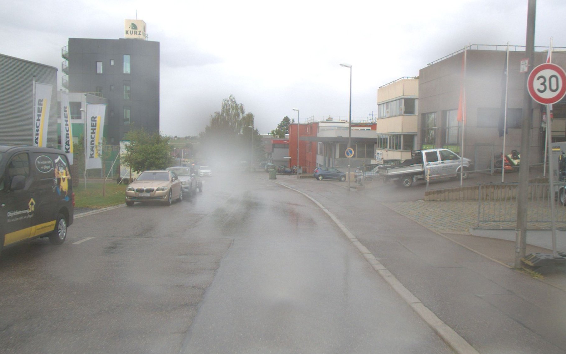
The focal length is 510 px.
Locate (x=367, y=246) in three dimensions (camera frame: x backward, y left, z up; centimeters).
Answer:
(-1018, -169, -132)

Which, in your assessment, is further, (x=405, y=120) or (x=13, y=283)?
(x=405, y=120)

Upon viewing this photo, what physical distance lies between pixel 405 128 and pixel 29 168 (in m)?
42.7

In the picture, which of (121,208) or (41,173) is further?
(121,208)

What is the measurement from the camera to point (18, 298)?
5.87 meters

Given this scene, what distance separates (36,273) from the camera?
727cm

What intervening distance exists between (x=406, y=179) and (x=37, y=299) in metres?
26.0

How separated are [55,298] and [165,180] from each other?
1582 centimetres

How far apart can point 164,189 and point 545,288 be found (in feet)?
55.4

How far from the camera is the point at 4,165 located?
8760 mm

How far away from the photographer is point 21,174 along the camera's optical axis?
28.8 ft

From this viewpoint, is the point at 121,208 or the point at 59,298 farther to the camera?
the point at 121,208

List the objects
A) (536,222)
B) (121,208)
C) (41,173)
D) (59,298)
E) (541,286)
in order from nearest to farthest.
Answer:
(59,298) → (541,286) → (41,173) → (536,222) → (121,208)

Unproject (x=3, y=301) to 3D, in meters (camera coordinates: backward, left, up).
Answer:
(-5.74, 3.14, -1.34)

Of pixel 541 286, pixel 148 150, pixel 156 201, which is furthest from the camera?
pixel 148 150

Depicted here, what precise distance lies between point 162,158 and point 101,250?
2800 centimetres

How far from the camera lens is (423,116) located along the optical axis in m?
42.3

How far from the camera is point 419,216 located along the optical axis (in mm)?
15718

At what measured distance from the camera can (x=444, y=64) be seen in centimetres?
3707

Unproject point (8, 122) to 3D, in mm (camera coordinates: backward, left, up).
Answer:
(-31104, 16825, 3158)

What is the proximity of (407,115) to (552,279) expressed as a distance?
4223 centimetres

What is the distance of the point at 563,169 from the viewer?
20.2 metres

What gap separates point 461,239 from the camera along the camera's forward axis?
35.2 feet
